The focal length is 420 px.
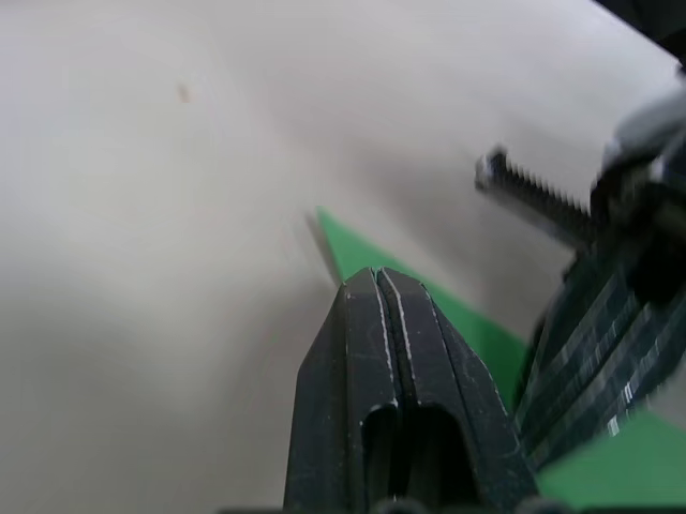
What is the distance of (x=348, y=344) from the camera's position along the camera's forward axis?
0.216ft

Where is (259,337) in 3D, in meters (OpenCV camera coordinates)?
(-0.020, 0.020, 0.103)

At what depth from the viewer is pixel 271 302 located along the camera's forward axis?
110 mm

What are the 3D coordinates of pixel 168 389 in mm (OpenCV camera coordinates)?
(-37, 28, 89)

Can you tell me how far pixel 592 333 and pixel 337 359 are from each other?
2.46 inches

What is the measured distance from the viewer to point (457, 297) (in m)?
0.134

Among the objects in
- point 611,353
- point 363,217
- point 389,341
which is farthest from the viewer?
point 363,217

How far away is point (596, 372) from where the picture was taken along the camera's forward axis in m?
0.089

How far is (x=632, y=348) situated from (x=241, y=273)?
9.4 centimetres

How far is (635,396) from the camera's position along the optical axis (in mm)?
87

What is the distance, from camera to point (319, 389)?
0.203 ft

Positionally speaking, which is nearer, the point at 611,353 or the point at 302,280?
the point at 611,353

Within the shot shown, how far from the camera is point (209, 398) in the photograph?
0.091m

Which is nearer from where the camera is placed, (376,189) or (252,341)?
(252,341)

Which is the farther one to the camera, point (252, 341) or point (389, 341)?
point (252, 341)

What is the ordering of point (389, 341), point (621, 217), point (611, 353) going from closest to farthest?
point (389, 341) → point (611, 353) → point (621, 217)

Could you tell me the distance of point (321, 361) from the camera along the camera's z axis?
6.6cm

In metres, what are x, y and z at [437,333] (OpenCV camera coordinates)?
(0.015, 0.013, 0.069)

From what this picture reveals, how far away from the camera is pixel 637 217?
110 millimetres

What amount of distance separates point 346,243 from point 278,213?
0.075 feet

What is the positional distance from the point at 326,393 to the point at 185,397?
43mm

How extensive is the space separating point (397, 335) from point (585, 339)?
0.170 feet
